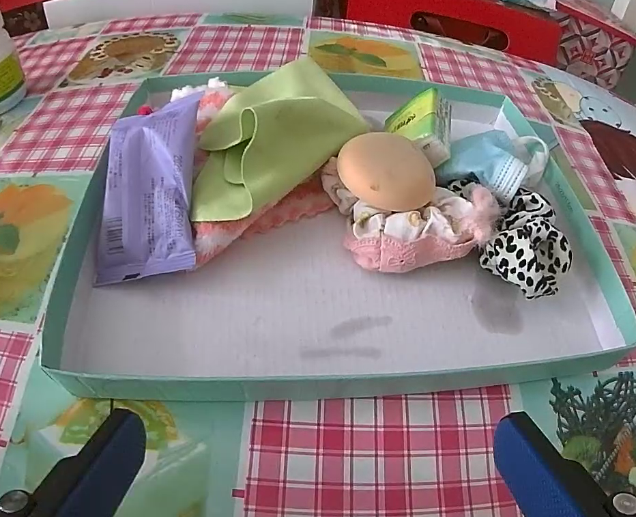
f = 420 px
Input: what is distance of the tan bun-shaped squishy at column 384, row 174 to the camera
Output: approx. 8 in
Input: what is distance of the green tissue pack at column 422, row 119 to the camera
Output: approx. 9 in
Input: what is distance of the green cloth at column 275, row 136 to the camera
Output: approx. 8 in
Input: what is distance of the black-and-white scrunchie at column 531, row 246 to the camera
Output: approx. 7 in
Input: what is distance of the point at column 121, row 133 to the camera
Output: approx. 8 in
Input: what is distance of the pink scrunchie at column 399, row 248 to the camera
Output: approx. 8 in
